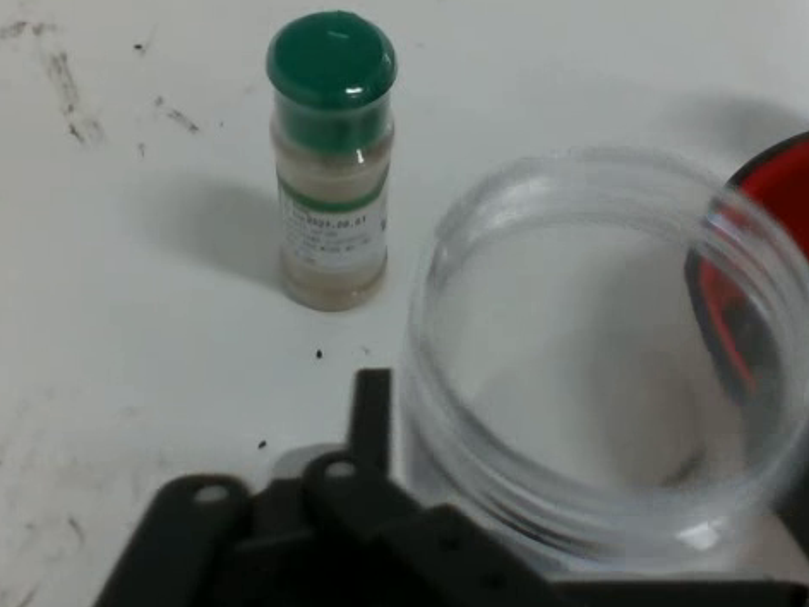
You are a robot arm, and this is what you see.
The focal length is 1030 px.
| object width the green cap at (331, 66) | 3 cm |
